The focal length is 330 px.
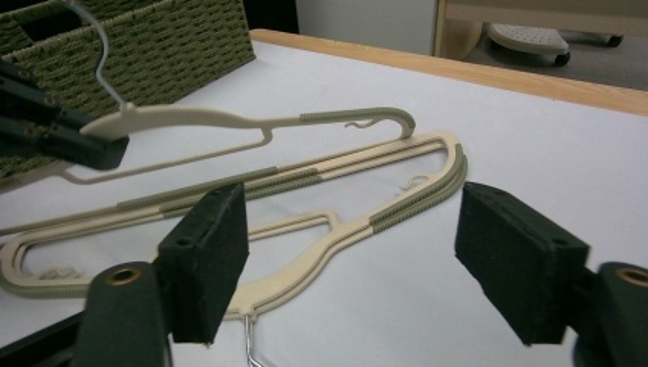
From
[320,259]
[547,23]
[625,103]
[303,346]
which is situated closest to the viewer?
[303,346]

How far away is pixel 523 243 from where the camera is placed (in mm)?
75

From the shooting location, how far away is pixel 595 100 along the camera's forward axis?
0.37m

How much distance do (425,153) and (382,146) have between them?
0.137ft

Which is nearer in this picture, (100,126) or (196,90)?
(100,126)

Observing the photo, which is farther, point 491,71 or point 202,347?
point 491,71

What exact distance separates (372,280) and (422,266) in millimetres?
37

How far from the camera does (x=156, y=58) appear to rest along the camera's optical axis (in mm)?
430

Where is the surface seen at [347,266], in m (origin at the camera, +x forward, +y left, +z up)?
(0.240, -0.018, -0.060)

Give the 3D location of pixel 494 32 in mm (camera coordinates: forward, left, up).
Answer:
(1655, -858, 754)

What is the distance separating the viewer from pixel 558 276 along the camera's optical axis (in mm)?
69

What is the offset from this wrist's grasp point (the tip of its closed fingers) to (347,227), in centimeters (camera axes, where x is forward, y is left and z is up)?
(14.9, -1.0, -2.8)

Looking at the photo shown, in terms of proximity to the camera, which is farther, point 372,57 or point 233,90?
point 372,57

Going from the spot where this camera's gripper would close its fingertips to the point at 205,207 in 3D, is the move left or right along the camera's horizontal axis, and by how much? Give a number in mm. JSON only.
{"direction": "left", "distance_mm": 40}

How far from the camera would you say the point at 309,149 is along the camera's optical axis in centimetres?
34.8

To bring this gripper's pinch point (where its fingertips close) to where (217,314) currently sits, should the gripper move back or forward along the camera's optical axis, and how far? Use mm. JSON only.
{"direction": "back", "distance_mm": 34}

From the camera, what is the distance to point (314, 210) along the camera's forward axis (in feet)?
0.93

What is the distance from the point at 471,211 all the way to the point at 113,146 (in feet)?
0.71

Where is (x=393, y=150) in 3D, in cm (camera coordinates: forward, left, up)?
(32.4, -6.8, 3.2)

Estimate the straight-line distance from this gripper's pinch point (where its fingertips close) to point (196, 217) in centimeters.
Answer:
5.1

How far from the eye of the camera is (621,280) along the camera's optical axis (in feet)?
0.21

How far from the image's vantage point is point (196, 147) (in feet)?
1.24

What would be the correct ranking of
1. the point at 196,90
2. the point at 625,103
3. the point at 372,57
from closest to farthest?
1. the point at 625,103
2. the point at 196,90
3. the point at 372,57

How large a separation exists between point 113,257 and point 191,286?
25.3cm

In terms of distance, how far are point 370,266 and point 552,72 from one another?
1748mm

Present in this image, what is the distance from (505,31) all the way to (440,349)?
188.1cm

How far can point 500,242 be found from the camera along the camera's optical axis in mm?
83
